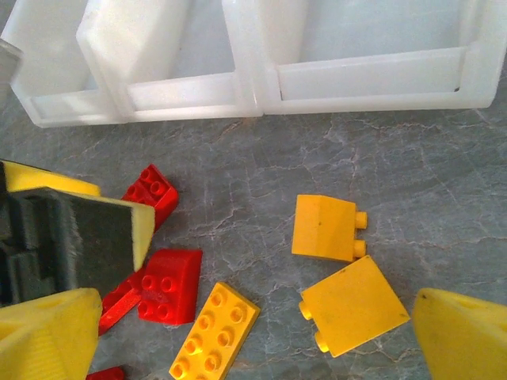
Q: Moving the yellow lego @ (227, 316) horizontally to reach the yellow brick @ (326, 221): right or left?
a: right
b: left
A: a
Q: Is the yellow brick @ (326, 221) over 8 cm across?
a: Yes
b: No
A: b
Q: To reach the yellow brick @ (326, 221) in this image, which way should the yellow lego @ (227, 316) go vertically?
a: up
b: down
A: a
